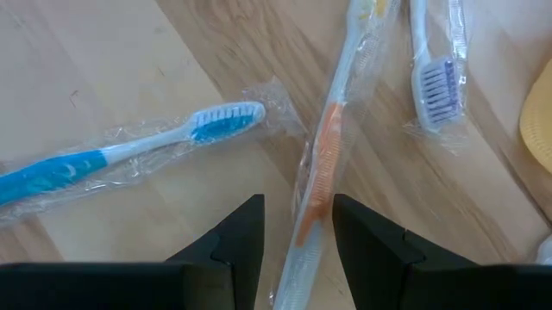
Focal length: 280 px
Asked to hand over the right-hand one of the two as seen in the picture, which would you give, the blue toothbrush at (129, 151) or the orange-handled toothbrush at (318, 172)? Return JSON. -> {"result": "the orange-handled toothbrush"}
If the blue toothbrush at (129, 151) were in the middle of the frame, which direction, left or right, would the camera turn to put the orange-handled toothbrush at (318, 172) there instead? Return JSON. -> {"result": "right"}
